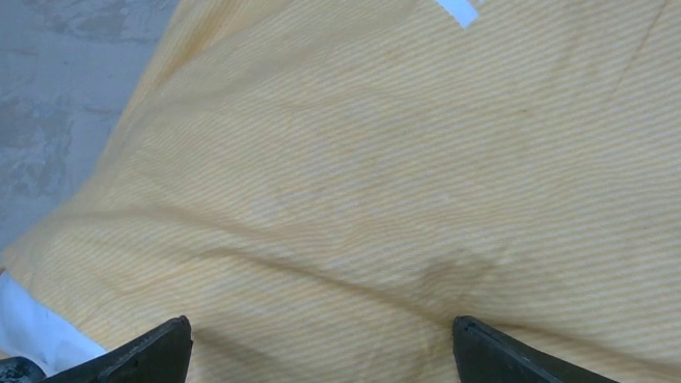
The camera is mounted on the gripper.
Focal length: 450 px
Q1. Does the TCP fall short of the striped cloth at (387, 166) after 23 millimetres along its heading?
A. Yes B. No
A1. A

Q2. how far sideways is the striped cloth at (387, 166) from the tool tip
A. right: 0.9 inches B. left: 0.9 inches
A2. A

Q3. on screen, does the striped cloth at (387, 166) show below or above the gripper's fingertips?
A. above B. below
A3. A

